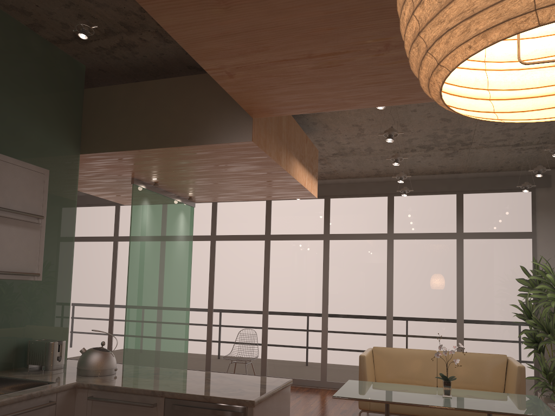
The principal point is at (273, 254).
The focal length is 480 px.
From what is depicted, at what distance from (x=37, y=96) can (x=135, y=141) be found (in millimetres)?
766

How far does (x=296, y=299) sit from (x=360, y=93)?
5149 millimetres

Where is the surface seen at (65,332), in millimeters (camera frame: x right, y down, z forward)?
(-1699, 640, 3903)

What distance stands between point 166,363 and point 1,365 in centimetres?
227

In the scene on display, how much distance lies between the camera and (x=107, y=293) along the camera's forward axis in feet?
29.8

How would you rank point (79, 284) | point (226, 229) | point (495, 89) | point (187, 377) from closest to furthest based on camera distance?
point (495, 89) → point (187, 377) → point (226, 229) → point (79, 284)

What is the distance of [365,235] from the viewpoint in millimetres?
7636

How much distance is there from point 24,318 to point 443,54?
3.64 meters

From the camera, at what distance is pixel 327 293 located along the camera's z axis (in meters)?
7.75

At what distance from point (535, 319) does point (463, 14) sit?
5.84 meters

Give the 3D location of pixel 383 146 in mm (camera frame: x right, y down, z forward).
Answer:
(1391, -1372, 6077)

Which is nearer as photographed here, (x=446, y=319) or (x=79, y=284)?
(x=446, y=319)

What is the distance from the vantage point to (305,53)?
259cm

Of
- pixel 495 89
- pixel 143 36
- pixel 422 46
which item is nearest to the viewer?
pixel 422 46

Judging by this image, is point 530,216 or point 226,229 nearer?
point 530,216

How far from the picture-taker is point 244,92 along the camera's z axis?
3.13m

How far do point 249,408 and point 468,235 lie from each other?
5556 millimetres

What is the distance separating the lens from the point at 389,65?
2.70 m

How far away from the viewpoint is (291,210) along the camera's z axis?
806cm

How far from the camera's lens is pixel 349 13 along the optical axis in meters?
2.21

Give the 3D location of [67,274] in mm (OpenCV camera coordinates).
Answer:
(-1691, 163, 3917)

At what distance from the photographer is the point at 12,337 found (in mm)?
3408

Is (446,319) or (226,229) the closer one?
(446,319)
